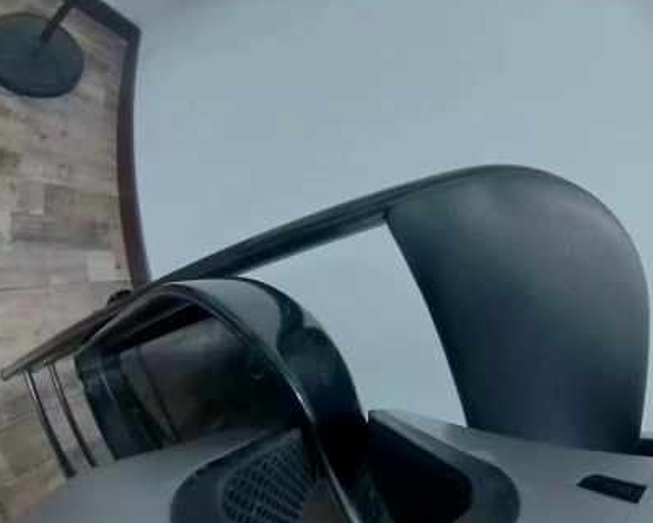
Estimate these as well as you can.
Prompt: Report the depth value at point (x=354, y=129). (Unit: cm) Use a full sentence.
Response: The depth of point (x=354, y=129) is 54.0 cm.

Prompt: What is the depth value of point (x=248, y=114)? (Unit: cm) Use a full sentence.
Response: Point (x=248, y=114) has a depth from the camera of 61.7 cm.

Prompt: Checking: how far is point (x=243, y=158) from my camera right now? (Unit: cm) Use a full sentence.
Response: From the lens, point (x=243, y=158) is about 61.0 cm away.

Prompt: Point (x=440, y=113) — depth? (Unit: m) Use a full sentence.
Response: Point (x=440, y=113) appears at a camera distance of 0.492 m.

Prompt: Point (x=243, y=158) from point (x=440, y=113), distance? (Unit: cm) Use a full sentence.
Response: Point (x=440, y=113) lies at a distance from point (x=243, y=158) of about 48.5 cm.

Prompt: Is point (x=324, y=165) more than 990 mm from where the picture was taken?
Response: No

